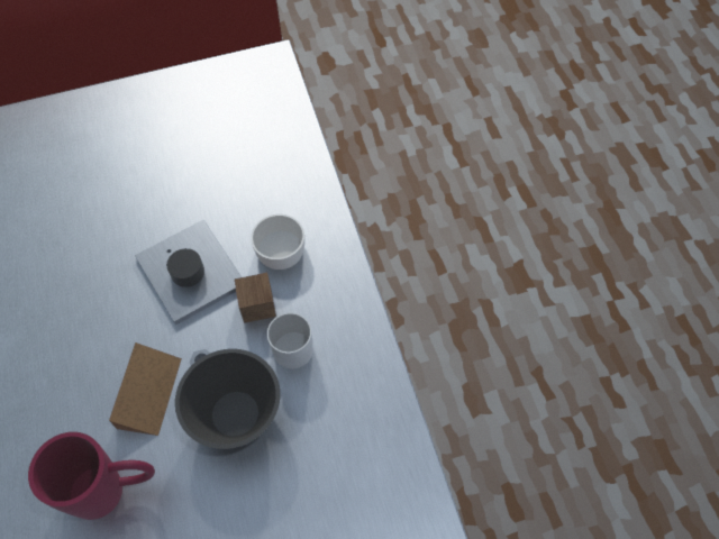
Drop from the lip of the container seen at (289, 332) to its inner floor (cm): 5 cm
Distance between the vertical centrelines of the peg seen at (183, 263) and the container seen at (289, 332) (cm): 18 cm
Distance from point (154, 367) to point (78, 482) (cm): 15 cm
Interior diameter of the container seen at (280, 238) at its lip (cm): 6 cm
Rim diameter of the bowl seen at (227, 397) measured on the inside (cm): 11 cm
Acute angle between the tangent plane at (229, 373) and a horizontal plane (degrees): 62°
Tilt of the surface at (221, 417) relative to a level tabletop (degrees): 0°
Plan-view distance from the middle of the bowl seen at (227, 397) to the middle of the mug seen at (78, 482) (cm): 18 cm
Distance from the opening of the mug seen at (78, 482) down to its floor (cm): 9 cm
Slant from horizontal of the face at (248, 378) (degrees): 61°
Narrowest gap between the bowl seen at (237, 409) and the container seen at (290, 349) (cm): 2 cm
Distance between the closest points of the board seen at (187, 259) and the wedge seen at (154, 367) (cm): 4 cm
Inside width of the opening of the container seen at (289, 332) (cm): 5 cm
